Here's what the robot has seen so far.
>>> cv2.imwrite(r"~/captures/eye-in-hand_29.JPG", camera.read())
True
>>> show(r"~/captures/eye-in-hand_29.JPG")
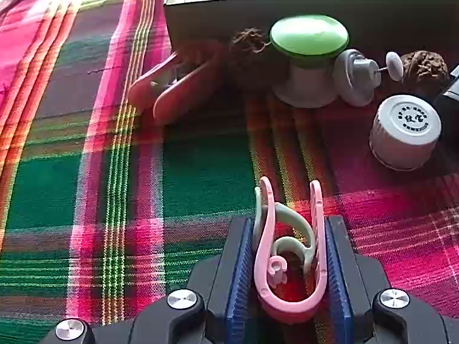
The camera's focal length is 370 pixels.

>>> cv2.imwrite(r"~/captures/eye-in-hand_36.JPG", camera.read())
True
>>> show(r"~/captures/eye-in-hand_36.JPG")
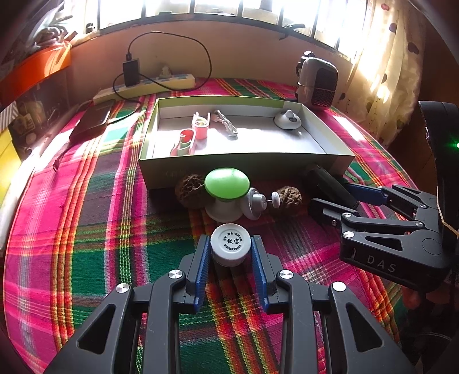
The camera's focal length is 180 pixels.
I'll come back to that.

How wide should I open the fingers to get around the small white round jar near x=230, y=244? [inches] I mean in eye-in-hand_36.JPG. 1.0
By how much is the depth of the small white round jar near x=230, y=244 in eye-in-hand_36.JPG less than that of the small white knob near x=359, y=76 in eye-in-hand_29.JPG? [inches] 1.8
